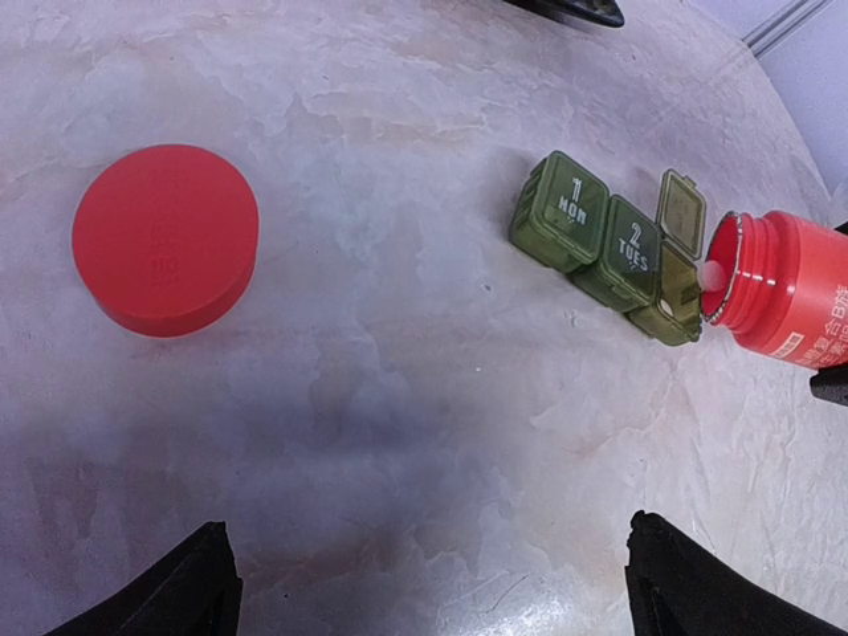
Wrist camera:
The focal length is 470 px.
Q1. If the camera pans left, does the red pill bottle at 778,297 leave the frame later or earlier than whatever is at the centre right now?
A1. earlier

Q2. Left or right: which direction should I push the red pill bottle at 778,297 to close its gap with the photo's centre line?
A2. left

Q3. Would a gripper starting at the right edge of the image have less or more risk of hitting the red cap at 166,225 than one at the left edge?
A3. less

